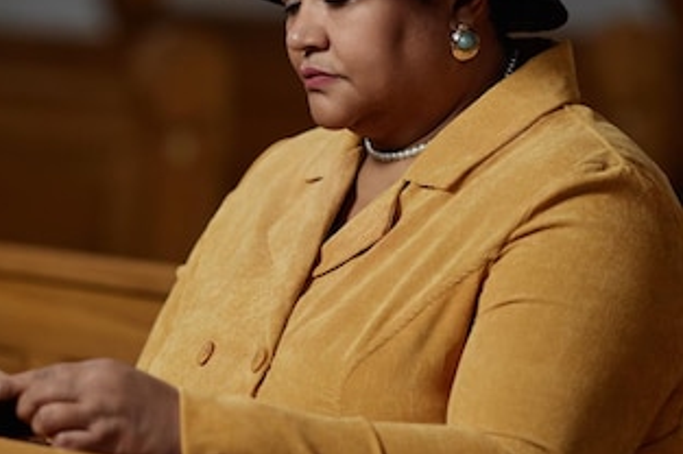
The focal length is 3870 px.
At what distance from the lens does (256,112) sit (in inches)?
430

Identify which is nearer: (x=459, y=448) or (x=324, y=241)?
(x=459, y=448)

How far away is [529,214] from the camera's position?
13.8ft

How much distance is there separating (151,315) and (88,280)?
0.16 m

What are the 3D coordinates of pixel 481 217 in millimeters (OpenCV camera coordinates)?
(155, -11, 4288)

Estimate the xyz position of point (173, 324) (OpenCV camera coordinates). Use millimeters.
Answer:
(-212, 122, 4873)

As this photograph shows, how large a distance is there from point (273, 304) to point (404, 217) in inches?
8.1

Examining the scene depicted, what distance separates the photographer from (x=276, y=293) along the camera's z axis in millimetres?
4569

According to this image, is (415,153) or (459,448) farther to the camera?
(415,153)

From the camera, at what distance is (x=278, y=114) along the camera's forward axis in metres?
10.8

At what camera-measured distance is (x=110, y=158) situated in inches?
358

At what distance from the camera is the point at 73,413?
12.8ft

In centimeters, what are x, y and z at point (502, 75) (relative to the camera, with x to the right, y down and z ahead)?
(19, -18, 462)

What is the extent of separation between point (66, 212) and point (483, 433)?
5.31 metres

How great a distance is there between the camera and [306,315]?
4.48 metres

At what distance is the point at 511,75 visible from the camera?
14.9ft

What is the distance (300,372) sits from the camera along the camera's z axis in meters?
4.38

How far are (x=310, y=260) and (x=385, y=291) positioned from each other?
0.82ft

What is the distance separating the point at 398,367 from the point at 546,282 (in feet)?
0.77

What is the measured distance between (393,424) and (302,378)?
416 mm
